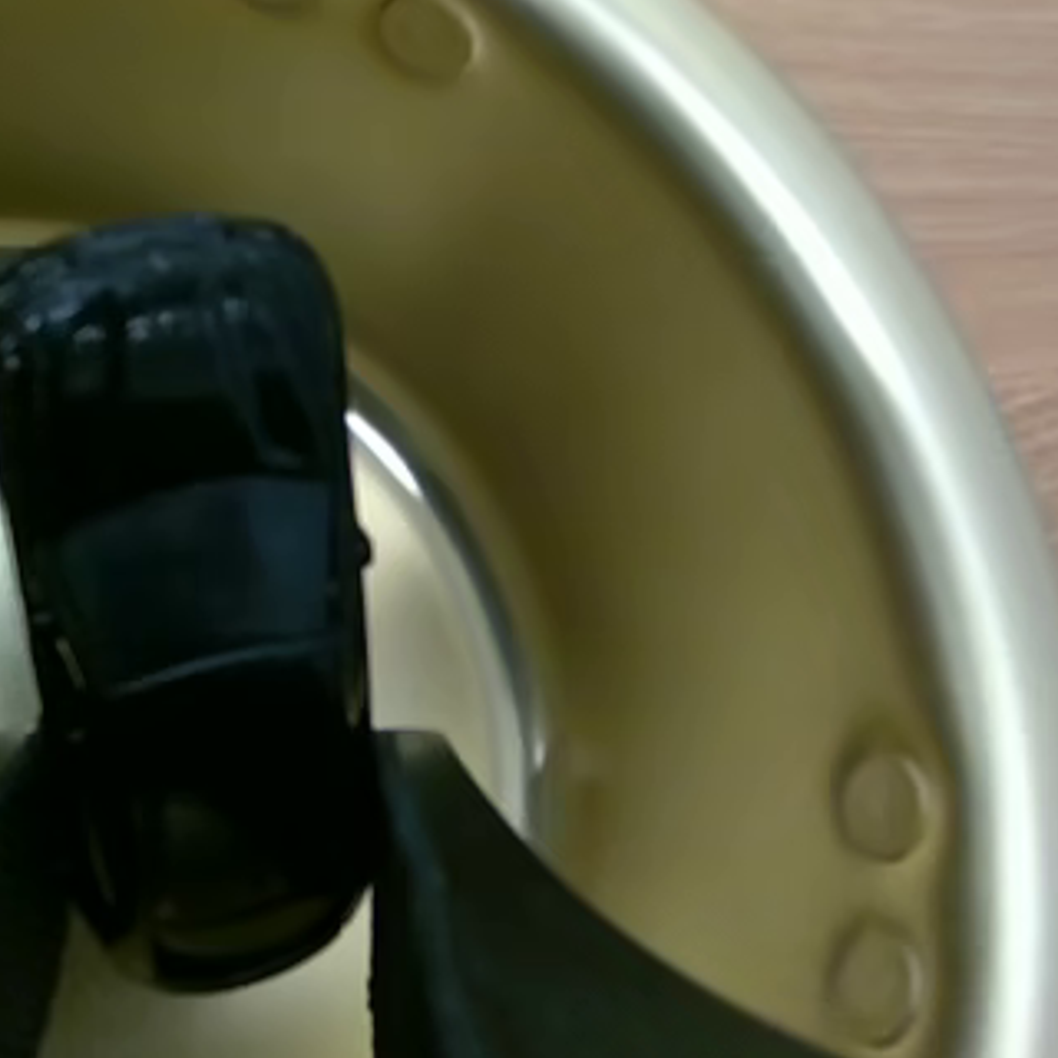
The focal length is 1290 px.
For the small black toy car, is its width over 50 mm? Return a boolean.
false
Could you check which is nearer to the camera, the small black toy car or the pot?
the small black toy car
